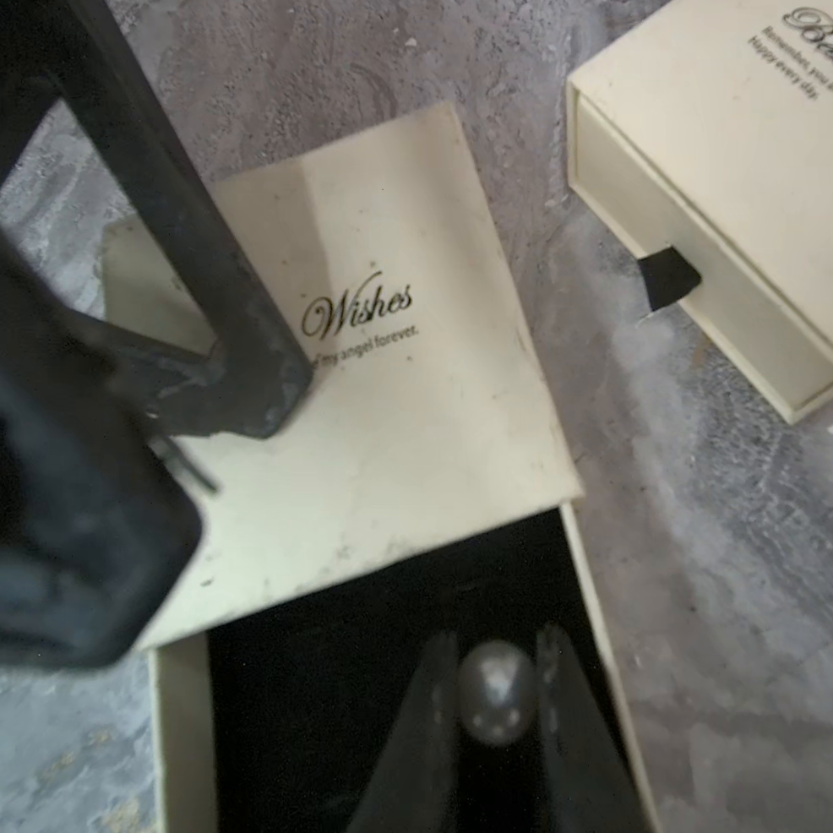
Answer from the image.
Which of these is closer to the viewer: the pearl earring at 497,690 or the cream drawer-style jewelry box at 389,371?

the pearl earring

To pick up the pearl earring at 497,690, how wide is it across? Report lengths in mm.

approximately 11mm

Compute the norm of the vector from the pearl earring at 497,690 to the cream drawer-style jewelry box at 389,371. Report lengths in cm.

approximately 5.0cm

